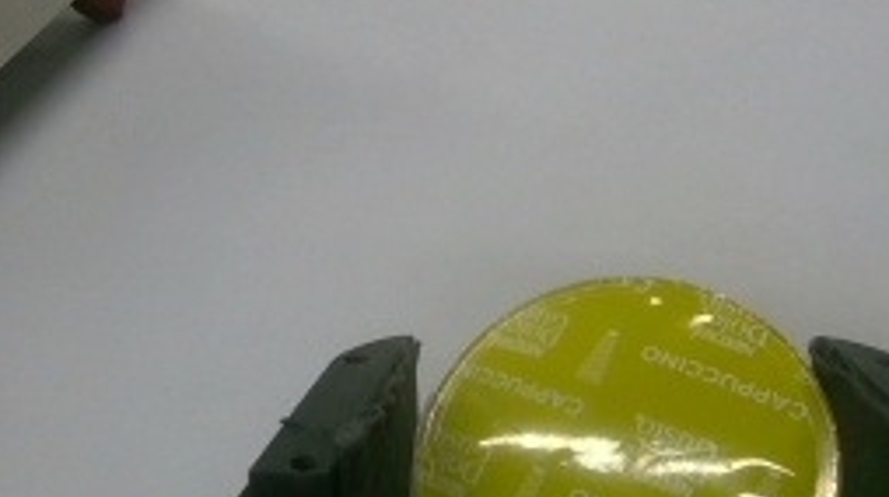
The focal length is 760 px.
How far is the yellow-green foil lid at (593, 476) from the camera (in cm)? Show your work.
True span ≈ 4.6 cm
Opposite edges: (418, 476), (834, 476)
Span in pixels = 834 - 418 = 416 px
Distance from the camera = focal length · true span / span in pixels = 760 · 4.6 / 416 = 8.4 cm
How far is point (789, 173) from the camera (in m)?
0.18
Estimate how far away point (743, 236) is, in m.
0.17
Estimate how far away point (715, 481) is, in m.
0.08
